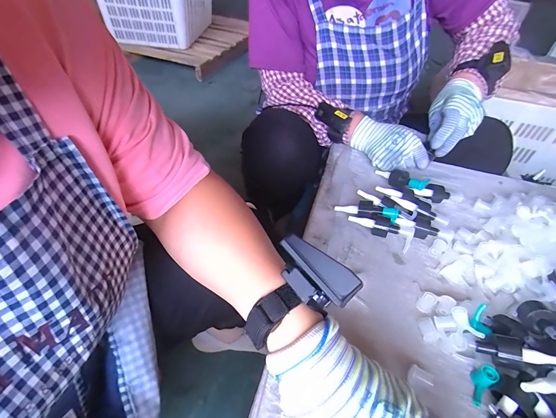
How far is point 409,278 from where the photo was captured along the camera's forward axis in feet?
1.224

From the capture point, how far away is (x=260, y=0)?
537 mm

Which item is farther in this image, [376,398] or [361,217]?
[361,217]

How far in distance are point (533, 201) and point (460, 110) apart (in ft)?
0.571

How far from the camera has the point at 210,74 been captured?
169.9 centimetres

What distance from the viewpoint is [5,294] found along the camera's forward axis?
0.486ft

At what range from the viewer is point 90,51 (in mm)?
203

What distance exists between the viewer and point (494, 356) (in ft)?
0.945

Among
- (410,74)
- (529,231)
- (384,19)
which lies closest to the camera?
(529,231)

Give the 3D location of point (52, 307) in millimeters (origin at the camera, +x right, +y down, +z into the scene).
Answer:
(-132, 57, 171)

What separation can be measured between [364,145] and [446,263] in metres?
0.258

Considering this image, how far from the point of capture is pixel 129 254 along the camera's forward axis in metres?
0.259

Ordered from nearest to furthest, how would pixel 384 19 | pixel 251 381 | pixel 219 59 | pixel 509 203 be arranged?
pixel 509 203
pixel 384 19
pixel 251 381
pixel 219 59

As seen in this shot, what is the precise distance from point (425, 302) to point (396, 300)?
0.034m

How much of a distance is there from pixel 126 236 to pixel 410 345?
1.011 feet

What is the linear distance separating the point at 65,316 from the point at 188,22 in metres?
1.774

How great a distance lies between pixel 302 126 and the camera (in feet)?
1.891

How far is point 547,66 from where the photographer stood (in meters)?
0.919

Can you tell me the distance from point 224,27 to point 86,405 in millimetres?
2306

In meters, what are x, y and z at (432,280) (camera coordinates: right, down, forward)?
(0.199, 0.092, 0.374)

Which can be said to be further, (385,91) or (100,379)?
(385,91)

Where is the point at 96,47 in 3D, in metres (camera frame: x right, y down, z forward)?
(-0.131, -0.116, 0.210)
